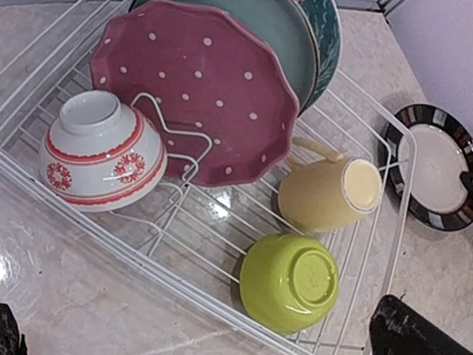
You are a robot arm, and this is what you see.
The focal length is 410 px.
Relative to my gripper, is the lime green bowl located at <289, 273> on the left or the right?
right

Quick check: fingertips to the lime green bowl located at <289, 273>, along the approach axis, how far (mm)?
204 millimeters

do i go right to grab the patterned cream mug located at <326, 195>? (Y/N)
Y

The white dish rack located at <189, 233> vs. the pink-dotted plate located at <217, 83> — which is nearer the gripper?
the pink-dotted plate

